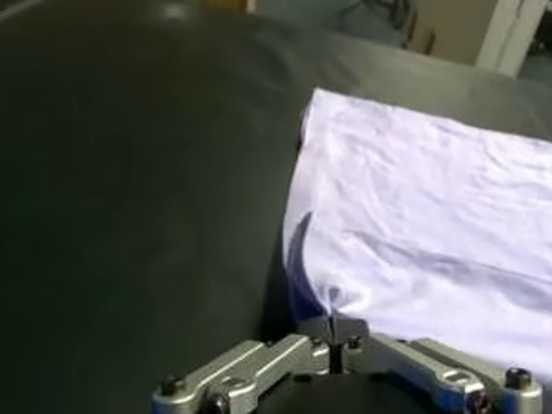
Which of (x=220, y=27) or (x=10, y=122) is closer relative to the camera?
(x=10, y=122)

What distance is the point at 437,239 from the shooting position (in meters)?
0.322

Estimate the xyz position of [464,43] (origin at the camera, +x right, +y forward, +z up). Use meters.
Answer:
(0.476, 1.277, 0.413)

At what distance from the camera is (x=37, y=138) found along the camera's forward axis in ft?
1.151

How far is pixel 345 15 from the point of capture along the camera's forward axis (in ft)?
10.793

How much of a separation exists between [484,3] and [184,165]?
108.7 centimetres

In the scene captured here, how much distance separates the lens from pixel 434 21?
60.48 inches

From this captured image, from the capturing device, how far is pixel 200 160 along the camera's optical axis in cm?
36.1

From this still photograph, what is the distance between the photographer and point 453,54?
135.7cm

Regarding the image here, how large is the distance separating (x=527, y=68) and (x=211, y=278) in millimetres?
3399

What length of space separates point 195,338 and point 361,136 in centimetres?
22.6

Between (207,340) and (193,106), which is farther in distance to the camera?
(193,106)

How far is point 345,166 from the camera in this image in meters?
0.372

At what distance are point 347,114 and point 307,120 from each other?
3.9cm

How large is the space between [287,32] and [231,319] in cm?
40.6

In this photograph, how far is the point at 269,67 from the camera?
500 mm

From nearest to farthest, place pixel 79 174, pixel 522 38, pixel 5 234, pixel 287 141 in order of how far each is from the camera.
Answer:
pixel 5 234
pixel 79 174
pixel 287 141
pixel 522 38

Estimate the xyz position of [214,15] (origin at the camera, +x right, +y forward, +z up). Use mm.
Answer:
(-68, 582, 214)

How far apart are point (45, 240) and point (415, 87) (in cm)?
38.2

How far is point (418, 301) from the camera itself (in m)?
0.276

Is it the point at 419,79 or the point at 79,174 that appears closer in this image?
the point at 79,174

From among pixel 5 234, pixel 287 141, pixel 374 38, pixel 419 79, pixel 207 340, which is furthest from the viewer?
pixel 374 38

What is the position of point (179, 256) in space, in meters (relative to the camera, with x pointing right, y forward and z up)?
(-0.052, 0.287, -0.027)
